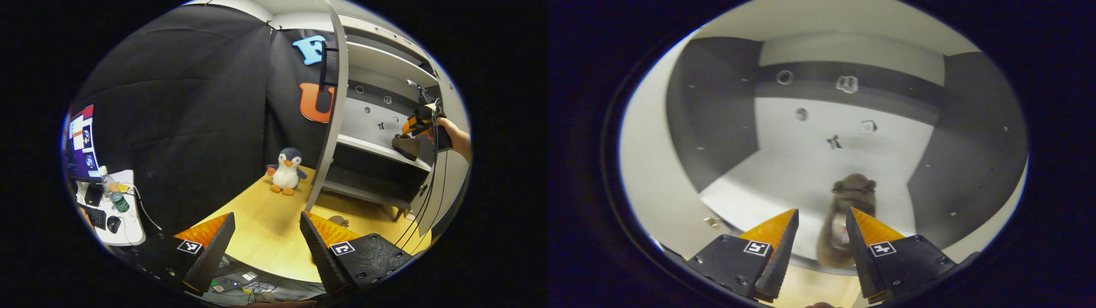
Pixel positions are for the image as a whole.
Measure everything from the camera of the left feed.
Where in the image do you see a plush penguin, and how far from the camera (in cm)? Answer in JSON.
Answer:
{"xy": [286, 171], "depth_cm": 55.7}

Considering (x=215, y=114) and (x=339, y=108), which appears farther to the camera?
(x=215, y=114)

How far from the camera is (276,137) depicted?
97.2 centimetres

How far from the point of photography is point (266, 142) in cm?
100.3

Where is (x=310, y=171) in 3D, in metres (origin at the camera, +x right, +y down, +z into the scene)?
(0.220, 0.104, 0.762)

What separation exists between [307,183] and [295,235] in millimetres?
334

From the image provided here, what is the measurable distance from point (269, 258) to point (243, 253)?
0.07 m

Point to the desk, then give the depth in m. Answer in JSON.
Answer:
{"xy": [265, 230], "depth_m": 0.354}

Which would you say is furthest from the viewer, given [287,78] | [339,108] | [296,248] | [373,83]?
[287,78]

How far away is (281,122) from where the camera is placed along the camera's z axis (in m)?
0.90

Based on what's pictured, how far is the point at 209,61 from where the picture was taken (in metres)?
0.49

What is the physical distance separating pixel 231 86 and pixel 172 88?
33.9 cm

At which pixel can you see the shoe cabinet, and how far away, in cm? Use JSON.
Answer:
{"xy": [381, 128], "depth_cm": 50.6}

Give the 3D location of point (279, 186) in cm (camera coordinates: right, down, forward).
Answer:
(3.1, 15.0, 56.0)

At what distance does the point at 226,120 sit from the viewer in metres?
0.70

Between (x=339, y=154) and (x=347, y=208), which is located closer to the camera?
(x=347, y=208)

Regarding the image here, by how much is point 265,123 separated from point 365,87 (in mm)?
701

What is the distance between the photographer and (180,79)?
0.42 metres

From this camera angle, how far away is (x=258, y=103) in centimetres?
83.1

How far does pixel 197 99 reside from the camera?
53.8 centimetres
